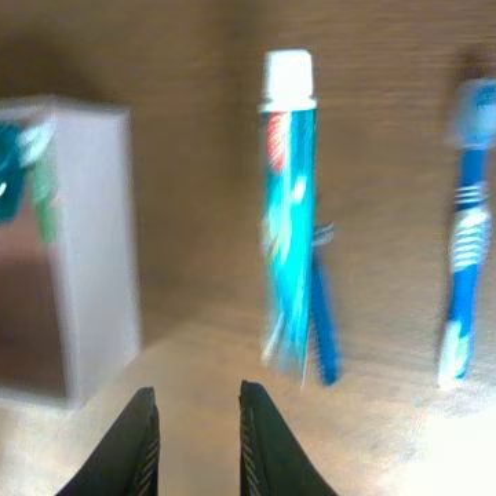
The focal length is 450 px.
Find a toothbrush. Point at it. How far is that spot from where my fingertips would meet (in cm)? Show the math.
Where the fingertips would meet: at (185, 410), depth ≈ 9.5 cm
Toothbrush: at (485, 95), depth ≈ 24.2 cm
Forward = object depth - fingertip depth = 24.2 - 9.5 = 14.7 cm
Right of the fingertips ≈ 16.4 cm
Down from the fingertips ≈ -11.7 cm
Distance = sqrt(forward^2 + right^2 + down^2) = sqrt(14.7^2 + 16.4^2 + (-11.7)^2) = 24.9 cm
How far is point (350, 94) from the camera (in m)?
0.275
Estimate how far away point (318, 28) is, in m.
0.273
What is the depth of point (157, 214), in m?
0.338
